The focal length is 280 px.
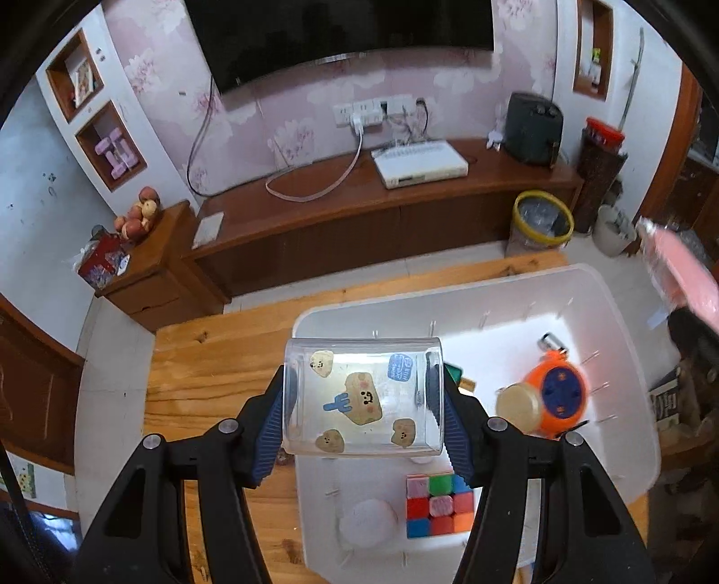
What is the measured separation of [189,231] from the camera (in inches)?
38.60

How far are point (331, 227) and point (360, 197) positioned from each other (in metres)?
0.15

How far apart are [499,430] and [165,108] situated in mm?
1322

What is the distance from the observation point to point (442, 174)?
86.9 centimetres

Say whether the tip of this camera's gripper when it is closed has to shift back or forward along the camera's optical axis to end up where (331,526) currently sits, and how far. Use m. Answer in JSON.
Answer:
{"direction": "forward", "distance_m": 0.049}

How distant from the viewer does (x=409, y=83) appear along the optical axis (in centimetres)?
82.8

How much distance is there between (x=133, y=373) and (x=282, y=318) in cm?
142.2

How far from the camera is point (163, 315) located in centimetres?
101.1

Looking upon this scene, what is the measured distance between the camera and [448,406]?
0.281 feet

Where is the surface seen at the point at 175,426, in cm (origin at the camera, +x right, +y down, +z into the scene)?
(-24.2, 16.4, 27.3)

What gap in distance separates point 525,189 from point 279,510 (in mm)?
1158

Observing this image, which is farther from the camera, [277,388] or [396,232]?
[396,232]

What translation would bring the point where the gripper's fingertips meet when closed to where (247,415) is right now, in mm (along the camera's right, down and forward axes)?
(-36, 2, -53)

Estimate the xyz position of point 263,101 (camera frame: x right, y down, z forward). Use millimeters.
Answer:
(-375, -768, 812)

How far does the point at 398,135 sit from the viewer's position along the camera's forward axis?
3.391 feet

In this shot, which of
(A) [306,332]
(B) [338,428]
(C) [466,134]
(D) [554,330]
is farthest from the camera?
(C) [466,134]

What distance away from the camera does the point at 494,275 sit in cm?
32.2

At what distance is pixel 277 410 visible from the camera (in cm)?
8.8

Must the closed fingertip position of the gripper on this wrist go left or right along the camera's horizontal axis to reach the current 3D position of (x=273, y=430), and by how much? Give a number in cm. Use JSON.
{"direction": "left", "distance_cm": 2.9}

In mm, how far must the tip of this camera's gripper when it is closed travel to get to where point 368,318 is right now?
121

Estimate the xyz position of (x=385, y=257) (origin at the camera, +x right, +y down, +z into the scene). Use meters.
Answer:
(0.100, -0.180, 1.128)

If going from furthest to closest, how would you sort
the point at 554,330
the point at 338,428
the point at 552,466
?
the point at 554,330 → the point at 338,428 → the point at 552,466

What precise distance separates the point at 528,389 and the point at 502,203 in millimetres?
944

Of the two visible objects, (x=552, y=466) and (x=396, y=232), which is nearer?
(x=552, y=466)

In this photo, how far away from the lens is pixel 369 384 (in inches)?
3.82

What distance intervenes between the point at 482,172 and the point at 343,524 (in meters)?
1.09
